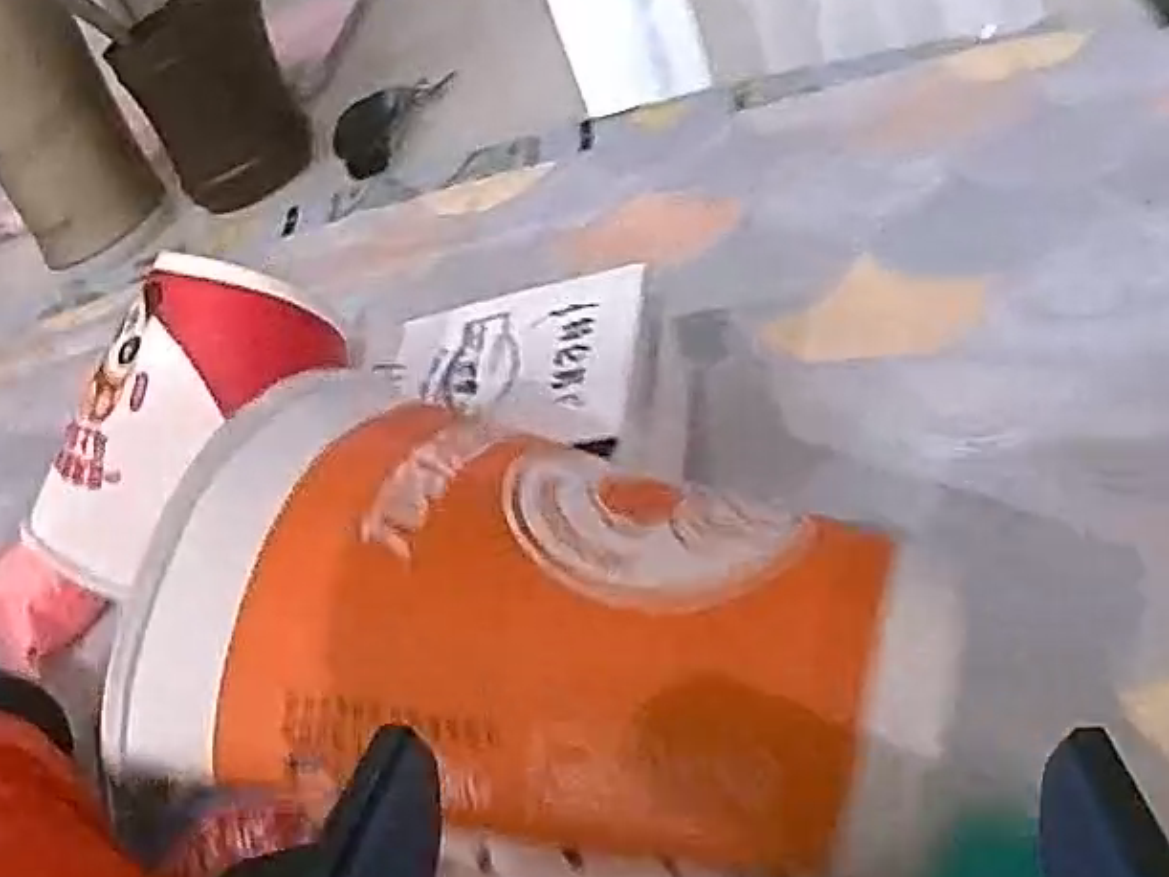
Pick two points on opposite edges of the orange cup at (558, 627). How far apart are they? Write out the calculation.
True span ≈ 5.8 cm
Edges: (488, 844), (613, 462)
Span in the image = √((613 − 488)² + (844 − 462)²) = 402 px
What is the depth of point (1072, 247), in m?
0.286
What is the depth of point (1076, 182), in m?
0.306
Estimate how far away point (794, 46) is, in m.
0.432
